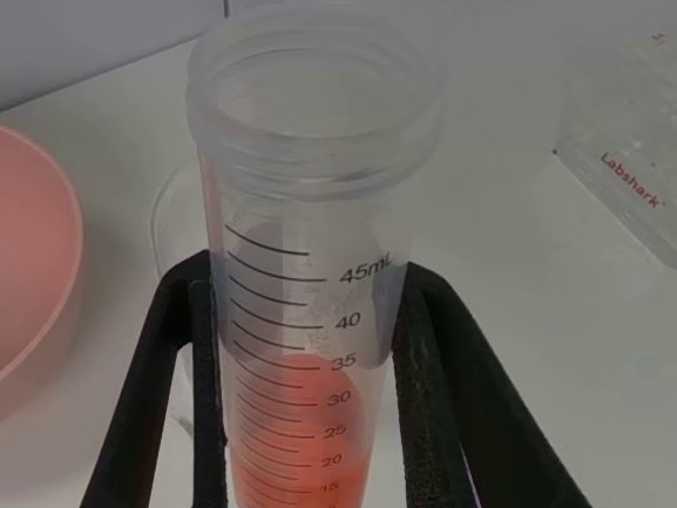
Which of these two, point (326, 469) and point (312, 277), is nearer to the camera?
point (312, 277)

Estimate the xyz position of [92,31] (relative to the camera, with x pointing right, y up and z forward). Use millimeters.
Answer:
(-139, 125, 420)

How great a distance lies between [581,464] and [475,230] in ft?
0.41

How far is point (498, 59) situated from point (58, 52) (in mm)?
255

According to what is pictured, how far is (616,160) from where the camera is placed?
0.40 m

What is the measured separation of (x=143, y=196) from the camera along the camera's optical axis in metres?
0.39

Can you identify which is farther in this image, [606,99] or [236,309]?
[606,99]

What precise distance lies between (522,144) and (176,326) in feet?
1.14

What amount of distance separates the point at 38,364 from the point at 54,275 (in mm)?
71

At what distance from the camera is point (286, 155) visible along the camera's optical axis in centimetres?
9.6

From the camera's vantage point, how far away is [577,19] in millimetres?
492

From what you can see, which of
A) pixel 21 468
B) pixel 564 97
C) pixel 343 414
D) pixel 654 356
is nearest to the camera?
pixel 343 414

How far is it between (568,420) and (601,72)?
16.9 centimetres

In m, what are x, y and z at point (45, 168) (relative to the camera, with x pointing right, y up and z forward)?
(-0.120, 0.035, 0.300)

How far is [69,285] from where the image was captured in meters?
0.27

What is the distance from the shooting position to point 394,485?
0.32 m

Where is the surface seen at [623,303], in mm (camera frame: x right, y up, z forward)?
(132, -24, 375)

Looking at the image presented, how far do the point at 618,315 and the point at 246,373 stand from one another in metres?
0.29

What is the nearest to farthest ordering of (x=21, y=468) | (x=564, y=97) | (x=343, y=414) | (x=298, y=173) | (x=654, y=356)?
(x=298, y=173), (x=343, y=414), (x=21, y=468), (x=654, y=356), (x=564, y=97)

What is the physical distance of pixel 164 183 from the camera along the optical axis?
39.9cm

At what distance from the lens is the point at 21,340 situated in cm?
32.7

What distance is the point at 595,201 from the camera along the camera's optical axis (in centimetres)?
41.0

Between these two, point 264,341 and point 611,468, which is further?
point 611,468
